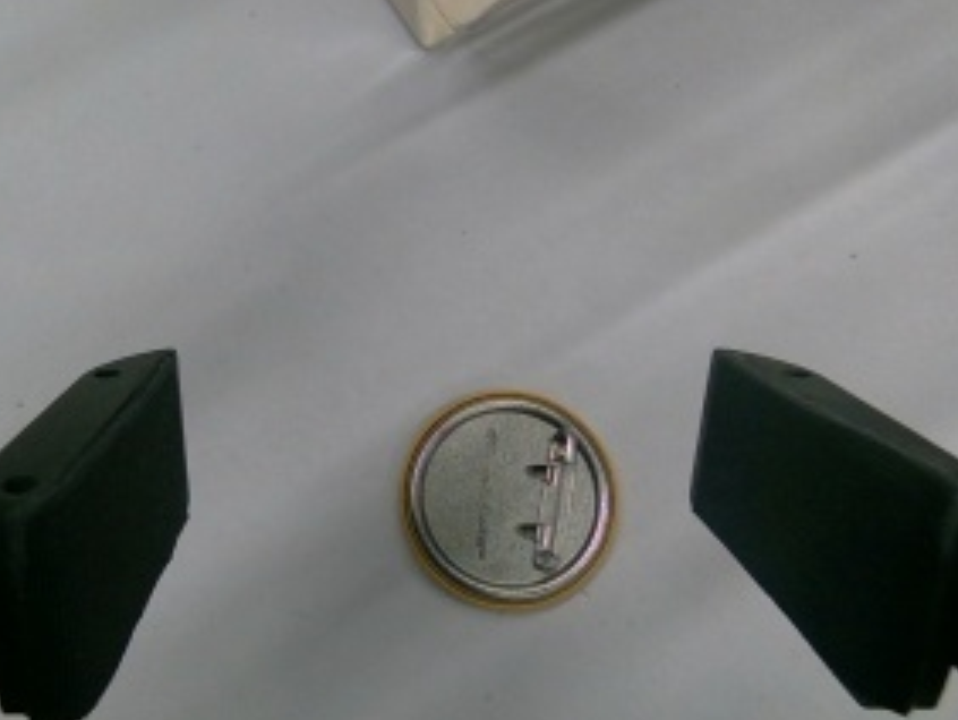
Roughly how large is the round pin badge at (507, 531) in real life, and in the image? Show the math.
True span ≈ 4.3 cm
Opposite edges: (507, 395), (507, 606)
Apparent span = 606 - 395 = 211 px
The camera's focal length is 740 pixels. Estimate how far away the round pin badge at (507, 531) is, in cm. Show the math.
Distance from the camera = focal length · true span / apparent span = 740 · 4.3 / 211 = 15.1 cm
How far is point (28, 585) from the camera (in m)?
0.067
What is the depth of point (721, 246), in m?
0.166
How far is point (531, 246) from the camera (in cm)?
16.6
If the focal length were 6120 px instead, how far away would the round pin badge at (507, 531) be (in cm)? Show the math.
Distance from the camera = focal length · true span / apparent span = 6120 · 4.3 / 211 = 124.7 cm
